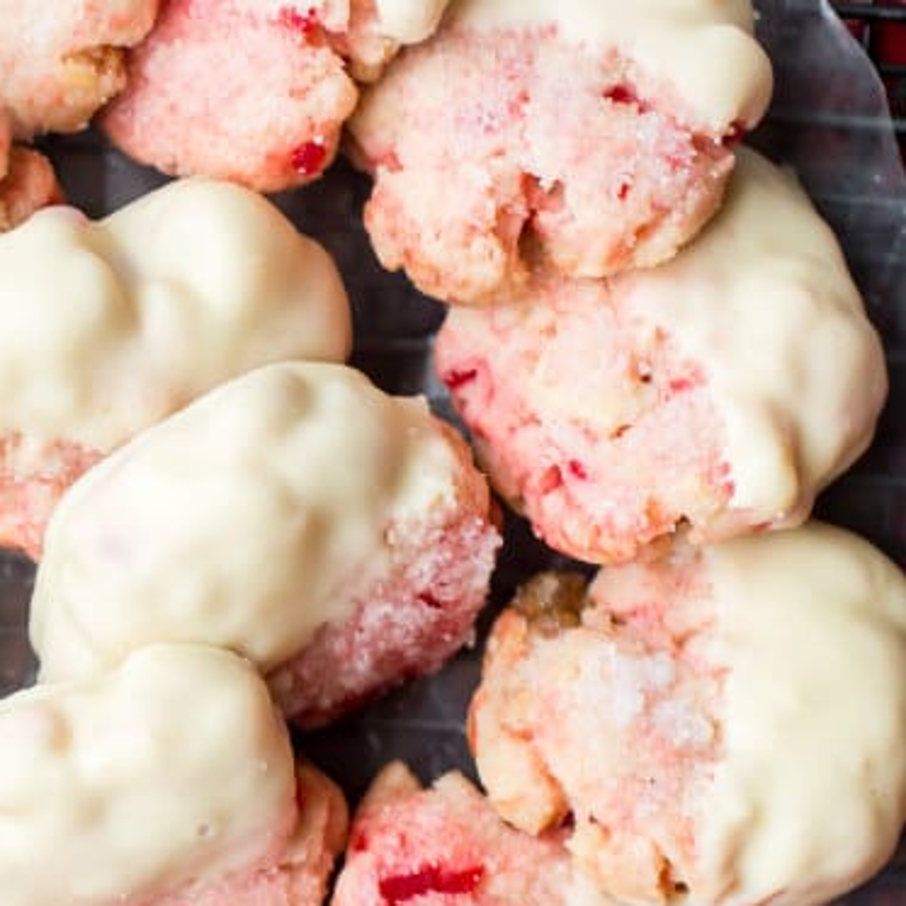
Prompt: Tell me the distance between the cookie @ <120, 824> and the pink cookie @ <275, 542>. Report lengths in centimeters.
Response: 3.4 cm

Prompt: Determine the physical width of the pink cookie @ <275, 542>. Report lengths in centimeters.
Response: 4.9 cm

Prompt: Checking: how far is the cookie @ <120, 824> from my camera right now? Report lengths in centimeters.
Response: 41.9 cm

